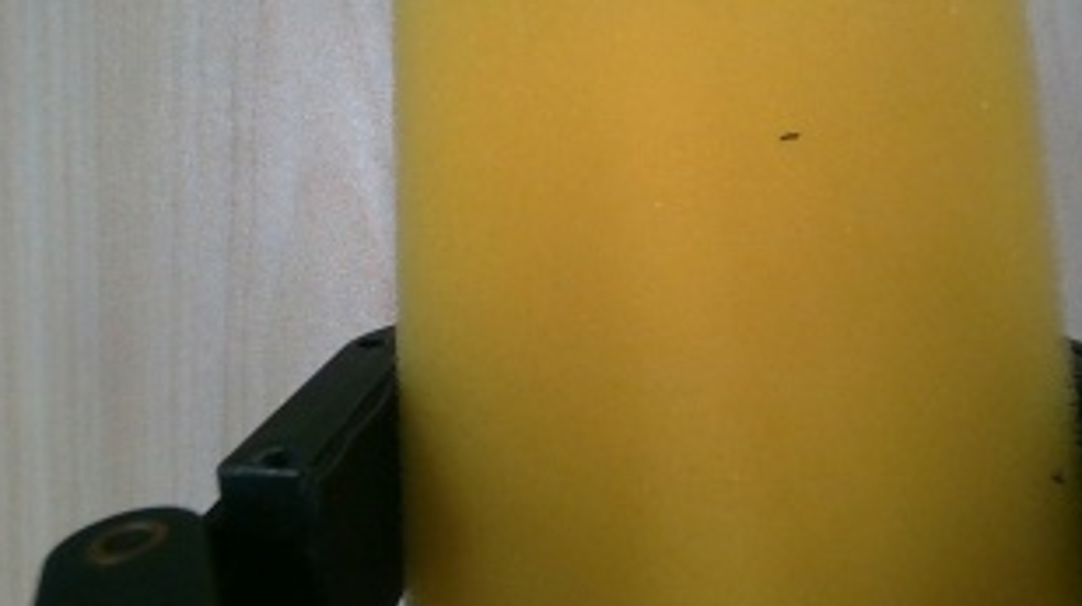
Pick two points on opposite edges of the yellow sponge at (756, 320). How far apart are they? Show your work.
True size ≈ 6.1 cm
Endpoints: (399, 334), (1057, 310)
Apparent size = sqrt((1057 - 399)^2 + (334 - 310)^2) = 658 px
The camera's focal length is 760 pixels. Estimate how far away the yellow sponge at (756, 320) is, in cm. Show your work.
Depth = focal length * true size / apparent size = 760 * 6.1 / 658 = 7.0 cm
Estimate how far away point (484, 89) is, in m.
0.07
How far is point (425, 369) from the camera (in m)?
0.07
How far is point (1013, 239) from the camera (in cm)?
6.9
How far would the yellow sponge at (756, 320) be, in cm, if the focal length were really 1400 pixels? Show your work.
Depth = focal length * true size / apparent size = 1400 * 6.1 / 658 = 13.0 cm
